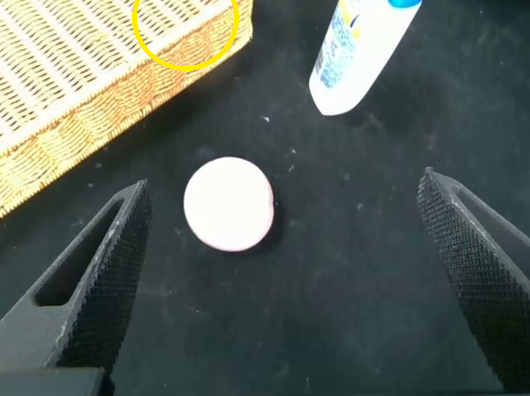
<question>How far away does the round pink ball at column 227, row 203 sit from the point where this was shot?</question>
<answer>The camera is 0.256 m from the round pink ball at column 227, row 203.</answer>
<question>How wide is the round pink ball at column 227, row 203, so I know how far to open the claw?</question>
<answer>It measures about 0.065 m.</answer>
